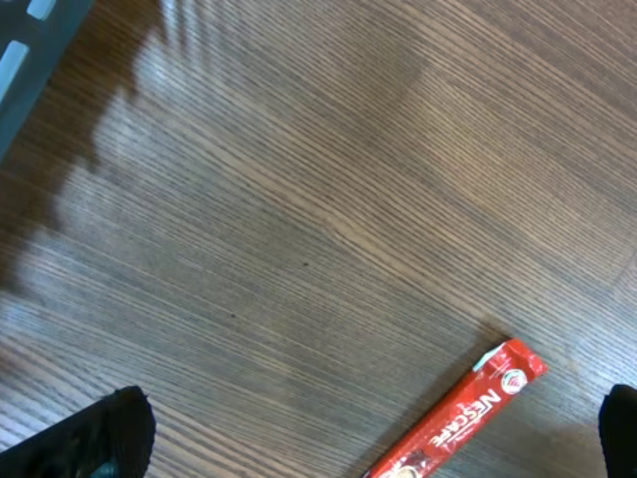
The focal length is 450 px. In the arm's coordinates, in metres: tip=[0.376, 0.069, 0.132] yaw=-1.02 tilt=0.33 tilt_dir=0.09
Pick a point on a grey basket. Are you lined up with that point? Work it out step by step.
Grey basket: pixel (2, 39)
Going straight down, the gripper lands at: (336, 271)
Offset right in the picture: about -0.108 m
Offset up in the picture: about 0.091 m
Picture right, in the arm's axes = (cos(yaw), sin(yaw)) = (cos(-1.02), sin(-1.02)) = (0.523, -0.852)
Picture up, in the arm's axes = (-sin(yaw), cos(yaw)) = (0.852, 0.523)
Move = offset right * picture right + offset up * picture up = -0.108 * (0.523, -0.852) + 0.091 * (0.852, 0.523) = (0.021, 0.140) m
Goal = tip + move = (0.376, 0.069) + (0.021, 0.140) = (0.397, 0.209) m
Length of the move = sqrt(0.021^2 + 0.140^2) = 0.142 m
Lined up (within 0.02 m)? 0.142 >= 0.02, so no
